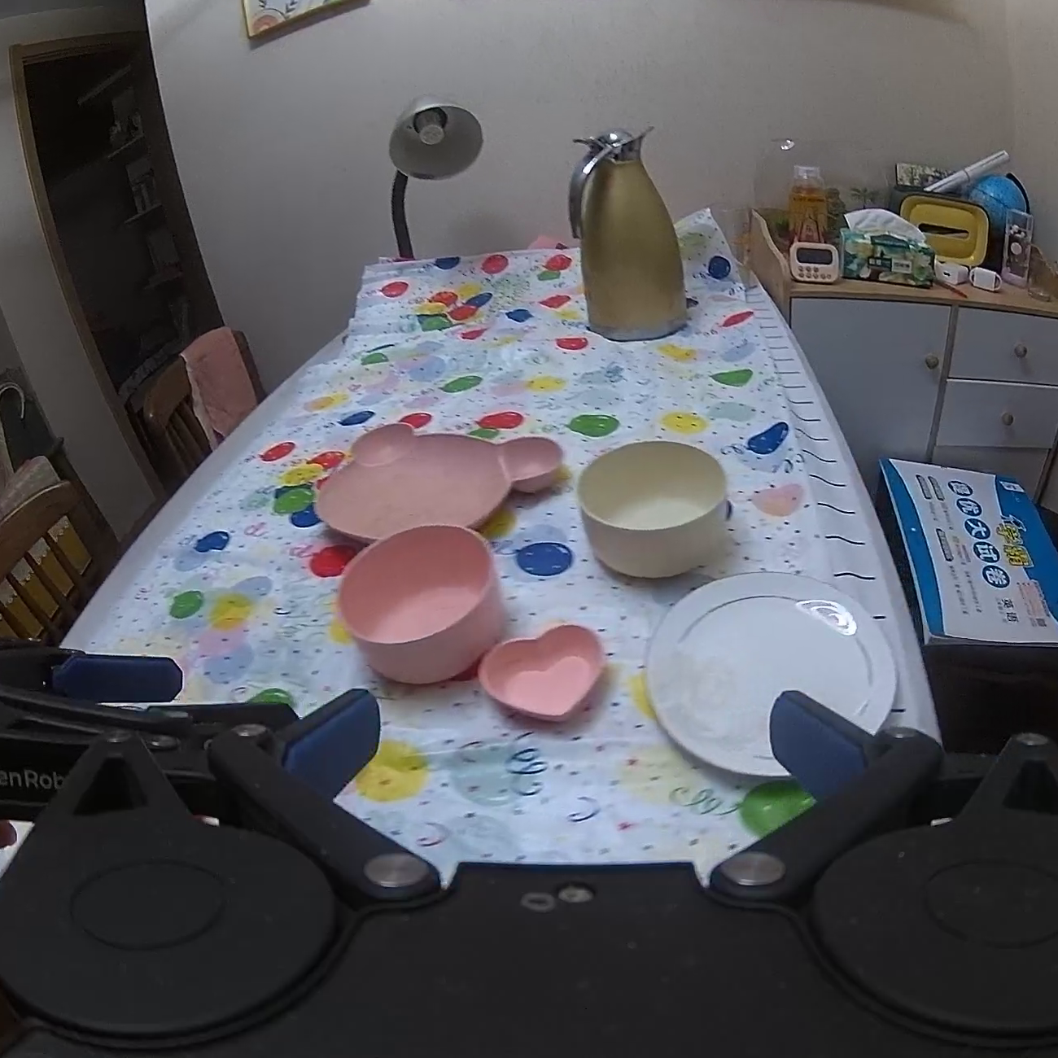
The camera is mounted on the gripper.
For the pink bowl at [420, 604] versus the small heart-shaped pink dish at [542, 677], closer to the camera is the small heart-shaped pink dish.
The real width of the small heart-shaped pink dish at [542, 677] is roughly 7.4 cm.
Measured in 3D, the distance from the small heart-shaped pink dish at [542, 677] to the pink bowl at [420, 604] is 11.8 cm.
